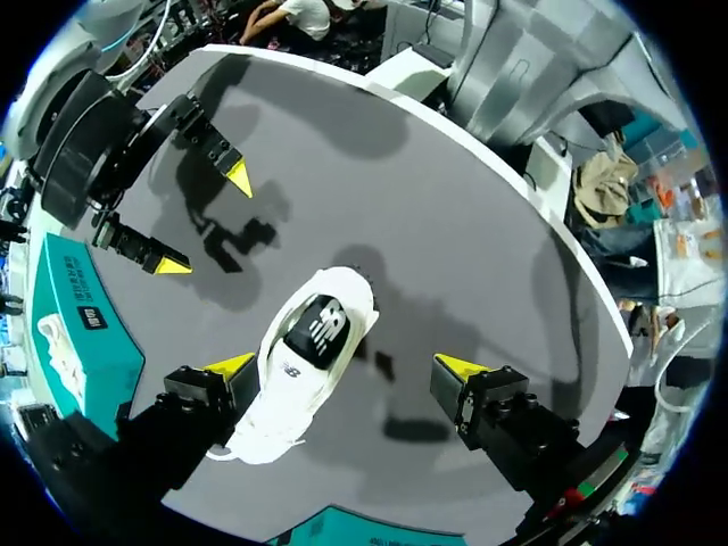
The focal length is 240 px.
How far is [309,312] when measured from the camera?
0.843ft

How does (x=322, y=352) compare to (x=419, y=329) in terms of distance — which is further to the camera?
(x=419, y=329)

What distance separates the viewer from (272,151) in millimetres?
321

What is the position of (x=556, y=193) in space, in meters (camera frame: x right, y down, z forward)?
(0.686, -0.268, 0.576)

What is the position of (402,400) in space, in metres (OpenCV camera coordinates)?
(0.061, 0.172, 0.285)

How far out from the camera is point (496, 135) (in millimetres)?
515

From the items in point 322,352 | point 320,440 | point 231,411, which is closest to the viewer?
point 231,411

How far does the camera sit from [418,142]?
0.332 metres

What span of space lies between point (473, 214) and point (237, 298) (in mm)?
355

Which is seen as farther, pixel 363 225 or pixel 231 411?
pixel 363 225

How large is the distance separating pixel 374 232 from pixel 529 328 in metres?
0.287

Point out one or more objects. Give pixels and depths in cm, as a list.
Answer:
- white shoe (305, 364): 19.6 cm

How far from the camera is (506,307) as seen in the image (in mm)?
304

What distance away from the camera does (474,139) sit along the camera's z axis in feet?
1.136

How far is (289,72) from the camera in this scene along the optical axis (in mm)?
348

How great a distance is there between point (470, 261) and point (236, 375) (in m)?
0.315

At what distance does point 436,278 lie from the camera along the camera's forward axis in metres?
0.306

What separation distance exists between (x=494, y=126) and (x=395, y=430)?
722mm
